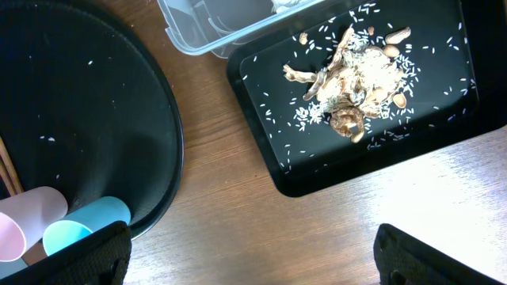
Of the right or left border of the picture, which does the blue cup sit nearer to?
left
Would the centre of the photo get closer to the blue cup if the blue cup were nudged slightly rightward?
yes
